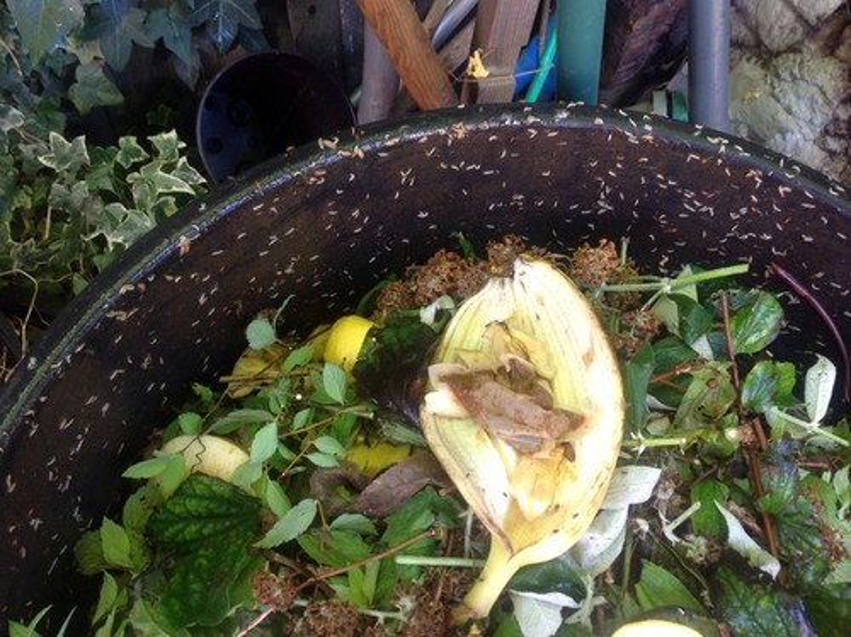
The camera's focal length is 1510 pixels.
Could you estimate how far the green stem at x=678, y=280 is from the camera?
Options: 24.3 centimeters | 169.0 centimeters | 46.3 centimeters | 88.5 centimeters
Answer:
88.5 centimeters
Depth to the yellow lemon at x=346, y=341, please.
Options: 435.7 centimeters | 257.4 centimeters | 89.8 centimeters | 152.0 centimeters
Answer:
89.8 centimeters
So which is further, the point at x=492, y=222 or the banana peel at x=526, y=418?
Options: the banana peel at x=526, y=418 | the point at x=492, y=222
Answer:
the point at x=492, y=222
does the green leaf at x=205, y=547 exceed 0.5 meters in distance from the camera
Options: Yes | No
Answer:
Yes
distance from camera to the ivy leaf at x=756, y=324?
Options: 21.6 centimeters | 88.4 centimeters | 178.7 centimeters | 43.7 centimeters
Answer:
88.4 centimeters
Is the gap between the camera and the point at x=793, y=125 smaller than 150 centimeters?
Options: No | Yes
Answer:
Yes
